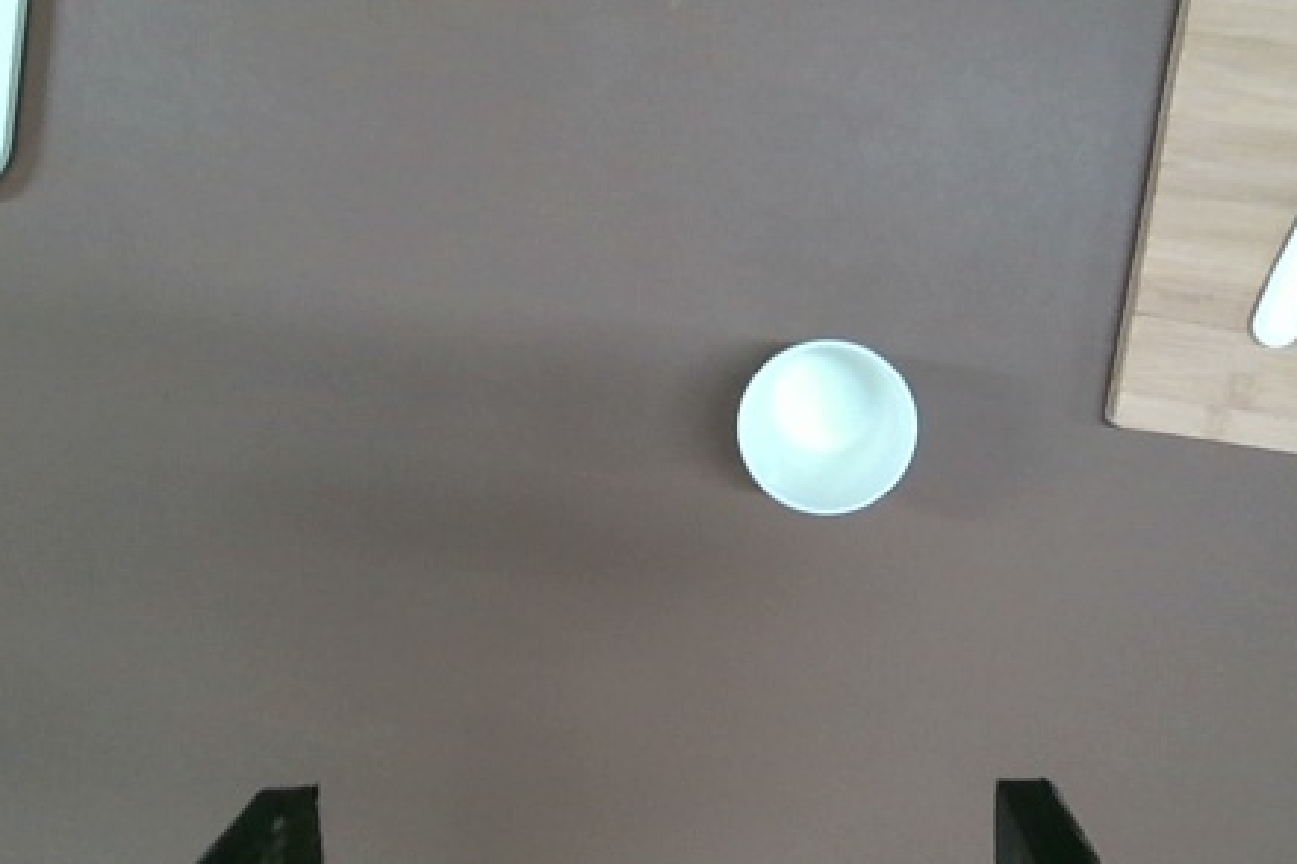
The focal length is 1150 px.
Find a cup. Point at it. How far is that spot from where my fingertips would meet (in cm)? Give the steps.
Where the fingertips would meet: at (659, 800), depth ≈ 16.4 cm
Cup: at (829, 417), depth ≈ 54.4 cm
Forward = object depth - fingertip depth = 54.4 - 16.4 = 38.0 cm
Right of the fingertips ≈ 5.6 cm
Down from the fingertips ≈ -4.4 cm
Total distance = sqrt(forward^2 + right^2 + down^2) = sqrt(38.0^2 + 5.6^2 + (-4.4)^2) = 38.7 cm
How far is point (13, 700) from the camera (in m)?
0.62
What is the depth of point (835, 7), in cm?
54.4
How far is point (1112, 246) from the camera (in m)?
0.55
